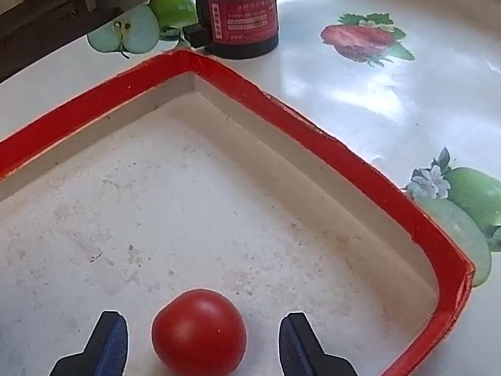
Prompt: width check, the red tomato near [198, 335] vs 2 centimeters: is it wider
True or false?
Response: True.

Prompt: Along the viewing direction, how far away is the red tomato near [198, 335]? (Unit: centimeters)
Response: 12.8

